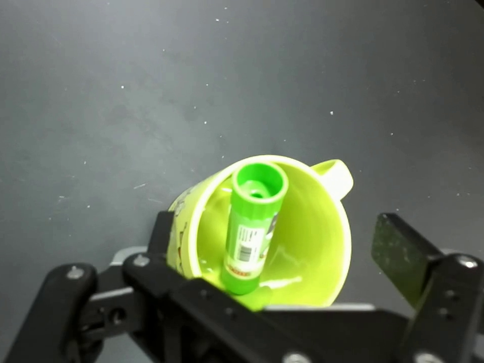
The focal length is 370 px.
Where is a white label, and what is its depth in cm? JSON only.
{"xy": [247, 237], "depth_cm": 18.7}
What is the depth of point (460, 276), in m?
0.106
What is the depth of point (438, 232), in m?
0.329
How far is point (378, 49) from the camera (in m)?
0.334
